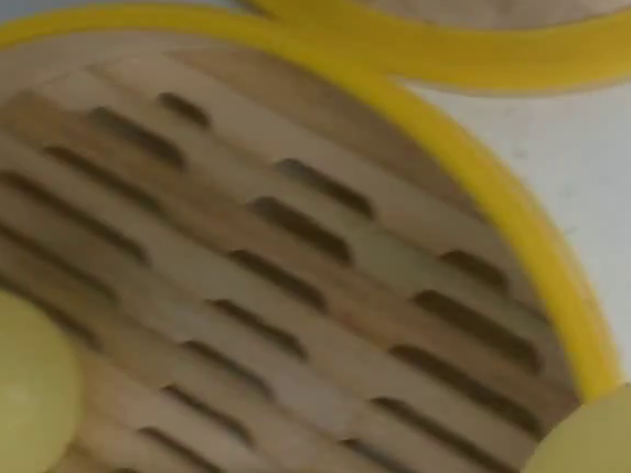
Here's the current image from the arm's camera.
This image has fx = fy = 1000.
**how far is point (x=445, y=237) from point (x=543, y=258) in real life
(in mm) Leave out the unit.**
40

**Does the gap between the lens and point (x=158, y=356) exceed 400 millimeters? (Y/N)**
N.

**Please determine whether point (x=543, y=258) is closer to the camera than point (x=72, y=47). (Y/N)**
Y.

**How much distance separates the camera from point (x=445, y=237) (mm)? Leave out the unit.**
256

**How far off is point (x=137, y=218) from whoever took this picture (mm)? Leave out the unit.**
277

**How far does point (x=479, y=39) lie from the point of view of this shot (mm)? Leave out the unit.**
268

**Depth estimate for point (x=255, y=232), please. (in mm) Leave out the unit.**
267

